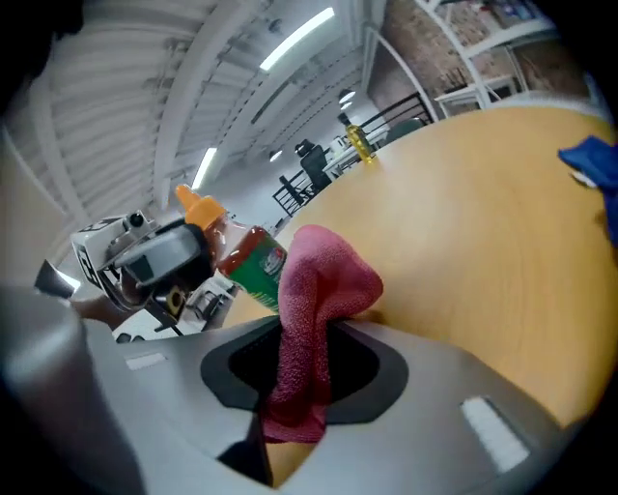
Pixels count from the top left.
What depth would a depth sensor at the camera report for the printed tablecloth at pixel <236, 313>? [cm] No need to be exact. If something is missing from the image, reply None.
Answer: None
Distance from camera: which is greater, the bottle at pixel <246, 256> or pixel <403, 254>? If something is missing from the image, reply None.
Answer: Pixel <403, 254>.
